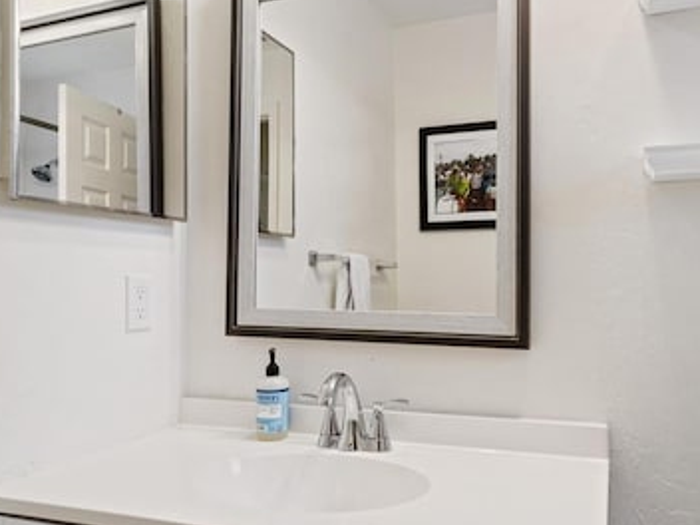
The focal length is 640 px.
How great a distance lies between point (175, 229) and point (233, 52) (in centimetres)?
43

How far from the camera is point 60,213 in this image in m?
1.23

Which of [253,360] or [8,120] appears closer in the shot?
[8,120]

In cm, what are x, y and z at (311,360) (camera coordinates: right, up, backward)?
(-8, -22, -143)

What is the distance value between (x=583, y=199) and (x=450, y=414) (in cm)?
50

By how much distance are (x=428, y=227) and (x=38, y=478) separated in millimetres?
840

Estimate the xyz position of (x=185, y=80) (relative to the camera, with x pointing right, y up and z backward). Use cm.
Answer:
(-37, 42, -155)

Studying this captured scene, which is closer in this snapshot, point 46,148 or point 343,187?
point 46,148

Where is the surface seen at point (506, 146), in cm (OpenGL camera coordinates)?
(31, 23, -125)

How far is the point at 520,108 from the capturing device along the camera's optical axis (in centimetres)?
124

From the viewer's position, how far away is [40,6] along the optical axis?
46.2 inches

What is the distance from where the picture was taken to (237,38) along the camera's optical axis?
1.51m

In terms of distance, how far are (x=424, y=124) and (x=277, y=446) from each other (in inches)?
28.4

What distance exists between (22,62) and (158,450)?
0.75m

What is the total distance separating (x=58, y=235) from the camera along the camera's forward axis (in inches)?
48.3

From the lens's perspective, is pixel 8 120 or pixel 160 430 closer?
pixel 8 120

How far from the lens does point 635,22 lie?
1183 millimetres

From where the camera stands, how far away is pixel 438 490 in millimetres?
1025

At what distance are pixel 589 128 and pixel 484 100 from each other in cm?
21

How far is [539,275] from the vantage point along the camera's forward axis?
48.4 inches

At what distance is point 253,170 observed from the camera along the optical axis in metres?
1.49
